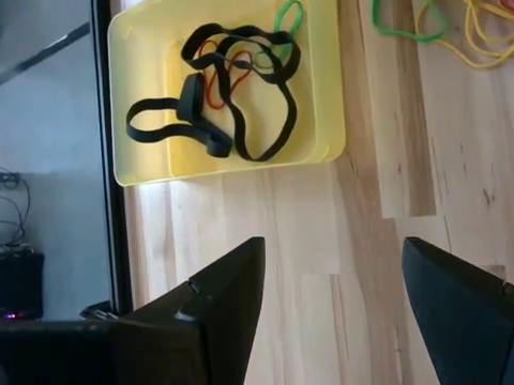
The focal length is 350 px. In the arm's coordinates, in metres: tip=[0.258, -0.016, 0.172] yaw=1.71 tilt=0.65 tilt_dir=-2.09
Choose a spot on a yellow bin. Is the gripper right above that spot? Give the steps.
Yellow bin: pixel (151, 28)
Going straight down, the gripper lands at: (446, 224)
Error right in the image: about -0.310 m
Error up in the image: about 0.222 m
Image right, in the arm's axes = (cos(yaw), sin(yaw)) = (cos(1.71), sin(1.71)) = (-0.139, 0.990)
Image up, in the arm's axes = (-sin(yaw), cos(yaw)) = (-0.990, -0.139)
Move = error right * image right + error up * image up = -0.310 * (-0.139, 0.990) + 0.222 * (-0.990, -0.139) = (-0.177, -0.338) m
Target = tip + move = (0.258, -0.016) + (-0.177, -0.338) = (0.081, -0.354) m
Distance to move = sqrt((-0.177)^2 + (-0.338)^2) = 0.382 m
Lined up (within 0.02 m)? 0.382 >= 0.02, so no
